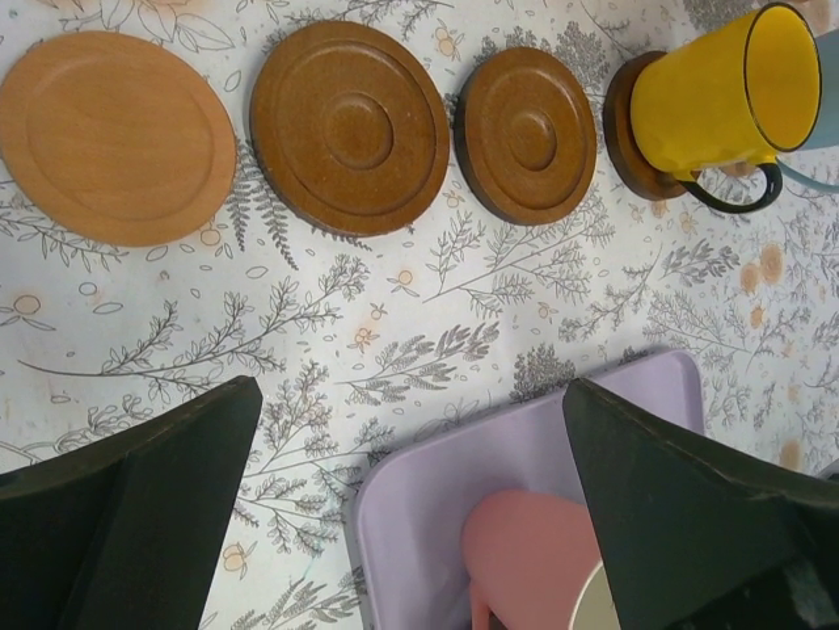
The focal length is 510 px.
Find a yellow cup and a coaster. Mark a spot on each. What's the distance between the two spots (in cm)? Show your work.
Yellow cup: pixel (732, 97), depth ≈ 29.7 cm
Coaster: pixel (118, 141), depth ≈ 21.6 cm
Gap across the image ≈ 31.7 cm
Depth gap = 29.7 − 21.6 = 8.1 cm
Total distance = √(gap across the image² + depth gap²) = √(31.7² + 8.1²) = 32.7 cm
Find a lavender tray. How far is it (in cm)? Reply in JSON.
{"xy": [417, 498], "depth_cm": 29.9}
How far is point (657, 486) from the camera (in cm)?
9.4
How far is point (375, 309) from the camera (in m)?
0.285
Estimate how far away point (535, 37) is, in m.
0.332
